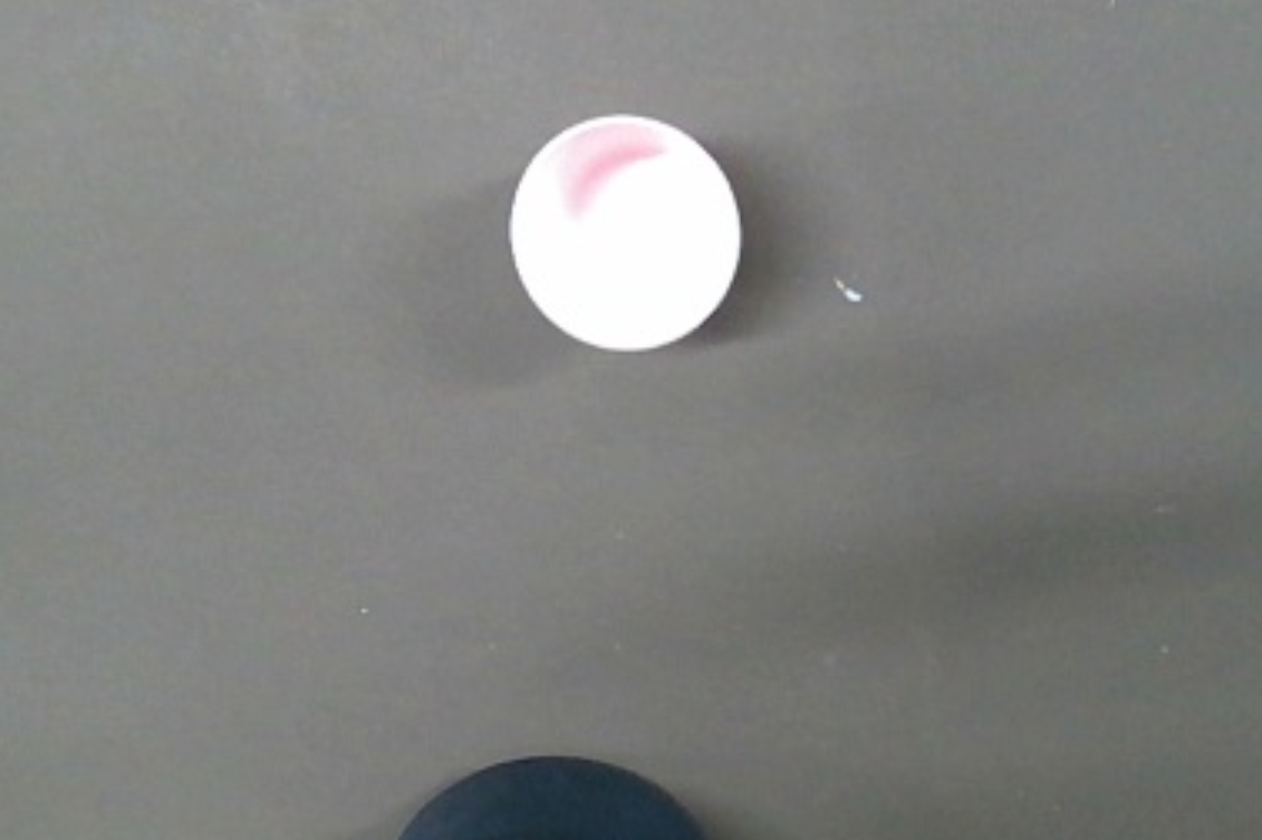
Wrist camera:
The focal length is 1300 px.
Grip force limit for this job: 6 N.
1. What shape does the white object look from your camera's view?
It looks round, like a circle.
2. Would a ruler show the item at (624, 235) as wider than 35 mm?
Yes.
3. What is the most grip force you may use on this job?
You may use at most 6 N of grip force.
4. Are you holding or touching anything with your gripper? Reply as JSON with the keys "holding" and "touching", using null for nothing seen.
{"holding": null, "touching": null}
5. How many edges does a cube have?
Twelve edges
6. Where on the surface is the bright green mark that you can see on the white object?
The mark is pink, not green.
